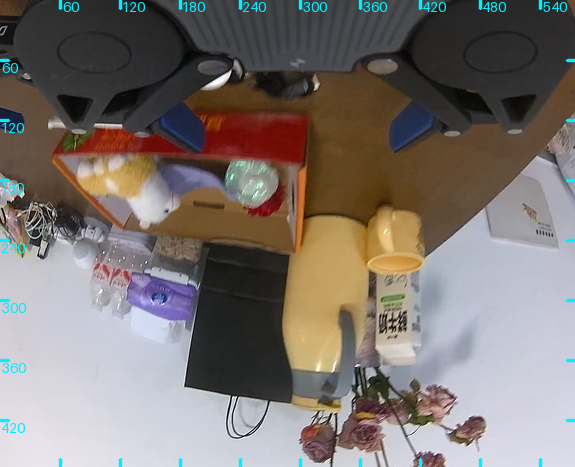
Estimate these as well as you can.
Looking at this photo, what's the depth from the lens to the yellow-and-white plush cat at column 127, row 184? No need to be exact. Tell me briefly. 11 inches from the camera.
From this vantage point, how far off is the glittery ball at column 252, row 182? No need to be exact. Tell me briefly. Looks like 13 inches.
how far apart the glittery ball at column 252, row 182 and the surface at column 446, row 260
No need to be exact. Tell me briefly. Looks like 26 inches.
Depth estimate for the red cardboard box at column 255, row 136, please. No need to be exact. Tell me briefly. Estimated at 10 inches.
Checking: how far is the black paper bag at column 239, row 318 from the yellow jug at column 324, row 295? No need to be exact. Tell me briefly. Close to 8 inches.
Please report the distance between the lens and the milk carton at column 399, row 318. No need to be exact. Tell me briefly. I'd say 19 inches.
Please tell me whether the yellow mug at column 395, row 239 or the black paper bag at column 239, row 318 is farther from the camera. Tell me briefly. My answer is the black paper bag.
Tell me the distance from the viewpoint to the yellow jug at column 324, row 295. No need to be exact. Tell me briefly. Close to 17 inches.
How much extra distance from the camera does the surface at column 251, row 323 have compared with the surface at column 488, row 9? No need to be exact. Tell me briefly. Roughly 20 inches.
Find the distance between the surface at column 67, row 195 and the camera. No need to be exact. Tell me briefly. Approximately 22 inches.
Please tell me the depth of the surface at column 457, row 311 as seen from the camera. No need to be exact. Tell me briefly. Somewhere near 27 inches.
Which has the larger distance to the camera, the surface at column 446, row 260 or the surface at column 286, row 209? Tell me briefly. Looks like the surface at column 446, row 260.
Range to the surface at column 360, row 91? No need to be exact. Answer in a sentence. The camera is 10 inches from the surface at column 360, row 91.
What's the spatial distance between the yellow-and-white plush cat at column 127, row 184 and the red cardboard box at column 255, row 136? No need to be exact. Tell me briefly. About 6 inches.
